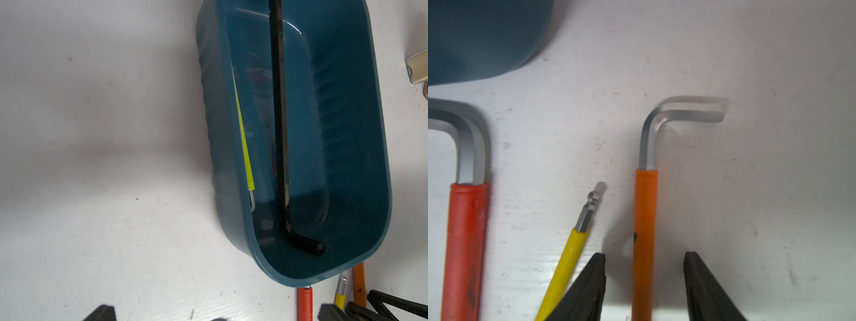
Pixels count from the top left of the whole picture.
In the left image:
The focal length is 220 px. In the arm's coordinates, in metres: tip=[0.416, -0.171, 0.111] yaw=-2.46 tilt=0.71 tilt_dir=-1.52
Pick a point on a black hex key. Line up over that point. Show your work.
Black hex key: at (281, 130)
Spot straight below the gripper: (164, 264)
Error right in the image ≈ 0.102 m
Error up in the image ≈ 0.110 m
Image right, in the arm's axes = (cos(yaw), sin(yaw)) = (cos(-2.46), sin(-2.46)) = (-0.777, -0.630)
Image up, in the arm's axes = (-sin(yaw), cos(yaw)) = (0.630, -0.777)
Move = error right × image right + error up × image up = 0.102 × (-0.777, -0.630) + 0.110 × (0.630, -0.777) = (-0.010, -0.150) m
Target = tip + move = (0.416, -0.171) + (-0.010, -0.150) = (0.406, -0.321) m
Distance to move = √((-0.010)² + (-0.150)²) = 0.150 m
Already lined up (within 0.02 m)? 0.150 ≥ 0.02, so no
